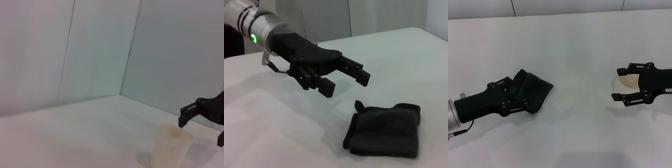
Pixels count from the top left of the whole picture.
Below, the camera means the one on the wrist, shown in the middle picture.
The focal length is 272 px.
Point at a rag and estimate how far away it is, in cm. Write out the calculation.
Position in the image: (384, 135)
Opposite edges: (349, 127), (417, 131)
Size in the image = sqrt((417 - 349)^2 + (131 - 127)^2) = 68 px
Physical size ≈ 10.1 cm
Distance = focal length * physical size / size in the image = 272 * 10.1 / 68 = 40.4 cm
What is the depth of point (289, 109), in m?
0.49
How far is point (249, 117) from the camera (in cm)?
47.1
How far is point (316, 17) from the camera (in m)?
1.51
